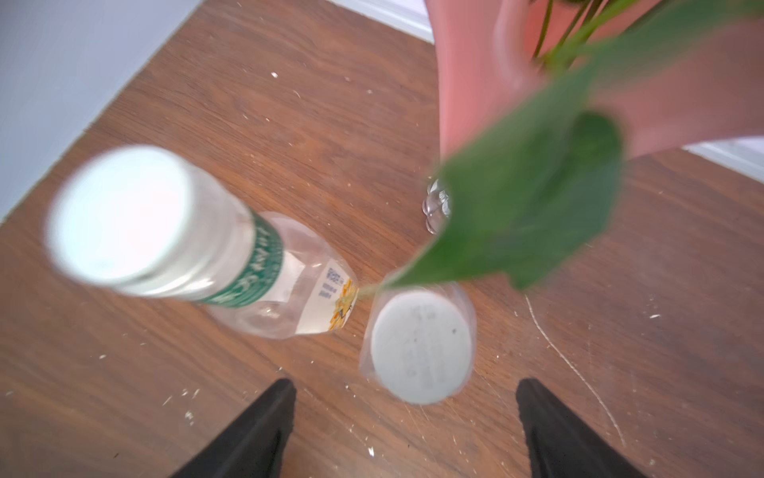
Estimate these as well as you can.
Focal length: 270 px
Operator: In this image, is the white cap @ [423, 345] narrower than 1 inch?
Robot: Nope.
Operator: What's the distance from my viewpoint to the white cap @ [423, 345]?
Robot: 11.0 centimeters from the camera.
